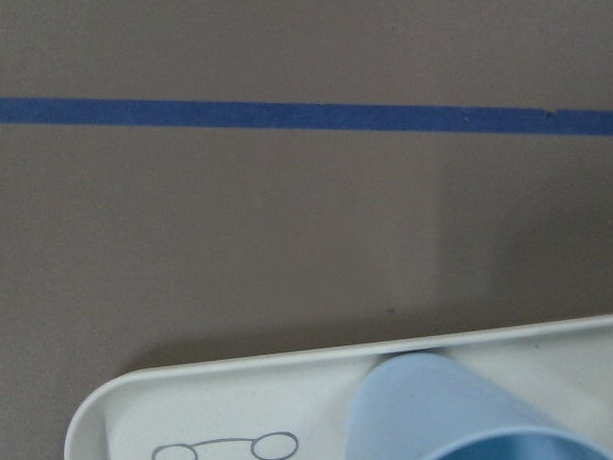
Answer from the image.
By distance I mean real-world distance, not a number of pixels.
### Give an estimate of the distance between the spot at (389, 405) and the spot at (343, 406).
Straight line: 4.0 centimeters.

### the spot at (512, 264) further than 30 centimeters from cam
Nope.

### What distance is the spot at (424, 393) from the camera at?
I'd estimate 15.9 centimeters.

